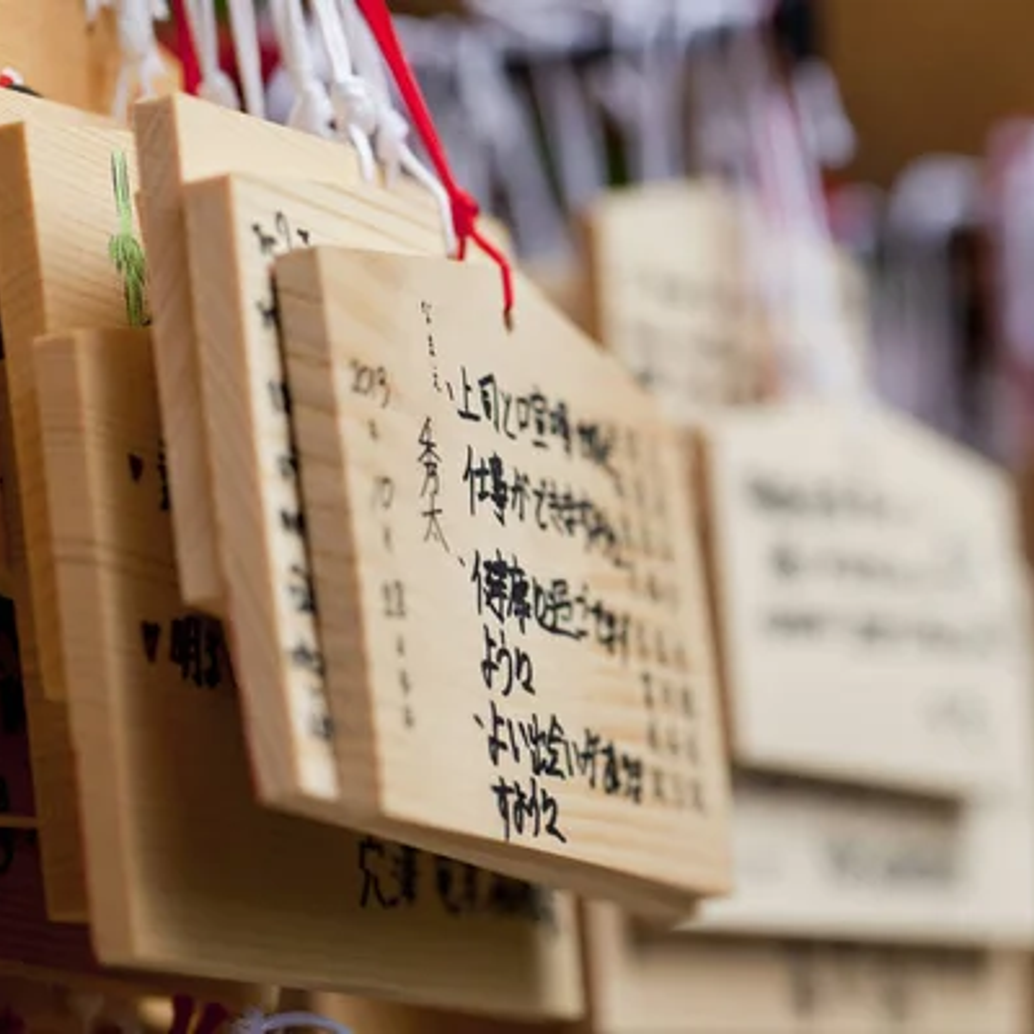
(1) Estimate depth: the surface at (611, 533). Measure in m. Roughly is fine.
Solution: The camera is 0.60 m from the surface at (611, 533).
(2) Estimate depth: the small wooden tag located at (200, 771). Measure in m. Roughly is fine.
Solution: The camera is 0.55 m from the small wooden tag located at (200, 771).
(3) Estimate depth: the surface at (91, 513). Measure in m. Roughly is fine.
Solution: The camera is 0.53 m from the surface at (91, 513).
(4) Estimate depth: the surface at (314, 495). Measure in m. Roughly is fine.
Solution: The camera is 0.52 m from the surface at (314, 495).
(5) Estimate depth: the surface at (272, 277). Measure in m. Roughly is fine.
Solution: The camera is 0.53 m from the surface at (272, 277).
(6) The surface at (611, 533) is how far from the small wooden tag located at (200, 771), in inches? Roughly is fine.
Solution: About 3 in apart.
